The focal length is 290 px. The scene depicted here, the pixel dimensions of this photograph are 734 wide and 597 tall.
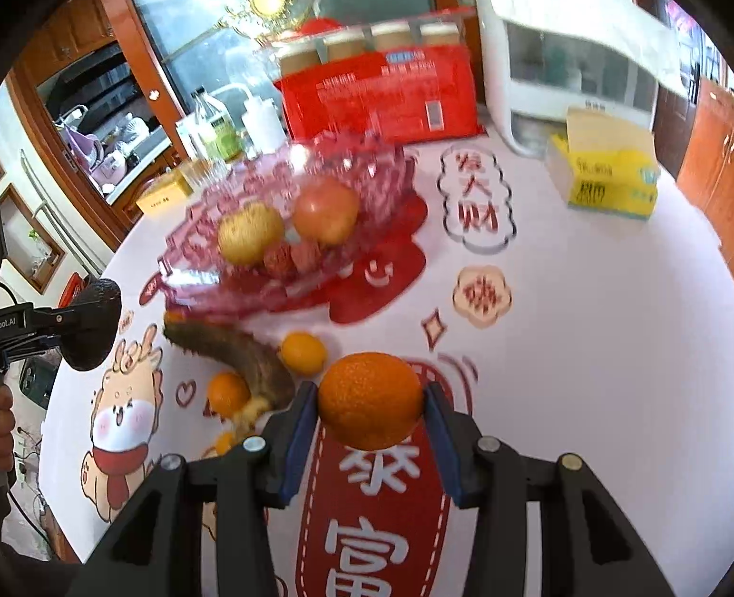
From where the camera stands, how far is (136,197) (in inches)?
42.19

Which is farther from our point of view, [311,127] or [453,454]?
[311,127]

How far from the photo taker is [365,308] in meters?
0.243

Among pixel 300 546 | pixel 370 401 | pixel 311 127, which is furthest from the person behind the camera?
pixel 311 127

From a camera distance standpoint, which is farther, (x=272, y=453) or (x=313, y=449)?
(x=313, y=449)

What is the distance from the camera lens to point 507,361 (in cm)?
19.0

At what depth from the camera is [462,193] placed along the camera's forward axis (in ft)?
1.003

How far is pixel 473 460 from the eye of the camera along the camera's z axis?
69 mm

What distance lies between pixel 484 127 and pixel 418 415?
468mm

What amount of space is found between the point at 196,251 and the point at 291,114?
0.241 metres

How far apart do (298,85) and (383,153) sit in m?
0.182

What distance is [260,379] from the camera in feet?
0.571

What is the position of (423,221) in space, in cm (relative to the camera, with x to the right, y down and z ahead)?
(5.8, -8.0, 28.9)

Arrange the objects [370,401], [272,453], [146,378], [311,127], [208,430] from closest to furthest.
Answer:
[272,453] < [370,401] < [208,430] < [146,378] < [311,127]

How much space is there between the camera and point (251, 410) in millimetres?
145

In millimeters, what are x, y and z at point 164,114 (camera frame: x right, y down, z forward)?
(-504, -468, 482)

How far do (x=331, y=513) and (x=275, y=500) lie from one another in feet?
0.428

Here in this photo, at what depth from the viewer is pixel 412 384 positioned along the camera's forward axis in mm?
108

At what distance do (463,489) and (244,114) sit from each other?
1.892 feet

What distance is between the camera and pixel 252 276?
291mm

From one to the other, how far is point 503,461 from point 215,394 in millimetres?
196

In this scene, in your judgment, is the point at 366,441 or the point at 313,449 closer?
the point at 366,441

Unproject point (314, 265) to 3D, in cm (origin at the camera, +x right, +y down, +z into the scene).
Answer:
(-4.7, -2.9, 25.4)
